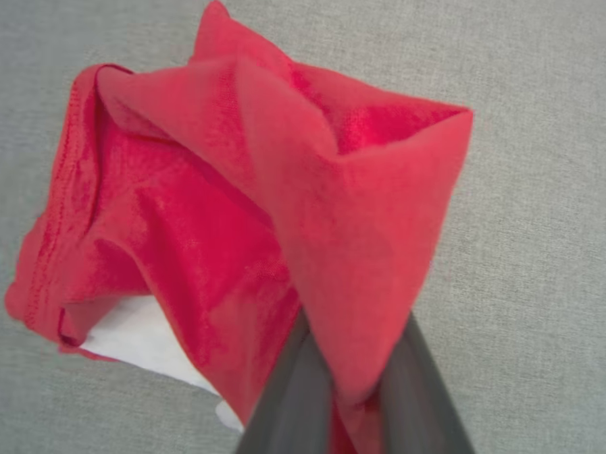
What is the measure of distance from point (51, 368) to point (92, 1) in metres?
0.221

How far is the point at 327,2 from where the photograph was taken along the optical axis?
21.9cm

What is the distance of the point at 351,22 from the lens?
0.216 meters

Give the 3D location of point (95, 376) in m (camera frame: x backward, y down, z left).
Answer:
(-0.187, 0.080, 0.110)

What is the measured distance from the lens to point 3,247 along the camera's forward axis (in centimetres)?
19.2

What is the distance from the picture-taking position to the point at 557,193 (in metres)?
0.202

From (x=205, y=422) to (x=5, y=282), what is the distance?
13.1cm

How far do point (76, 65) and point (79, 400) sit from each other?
19.1 cm

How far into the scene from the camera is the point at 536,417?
0.188 m

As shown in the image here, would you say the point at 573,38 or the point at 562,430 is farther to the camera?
the point at 573,38

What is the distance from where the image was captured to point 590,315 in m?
0.196

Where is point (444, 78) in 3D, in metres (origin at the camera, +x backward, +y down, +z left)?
(-0.210, -0.100, -0.094)

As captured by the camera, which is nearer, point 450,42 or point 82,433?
point 82,433

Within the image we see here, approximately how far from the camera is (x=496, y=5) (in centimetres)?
22.5

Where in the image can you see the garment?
[194,202]

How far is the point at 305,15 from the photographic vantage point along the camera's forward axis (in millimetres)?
216

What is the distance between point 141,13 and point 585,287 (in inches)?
13.28
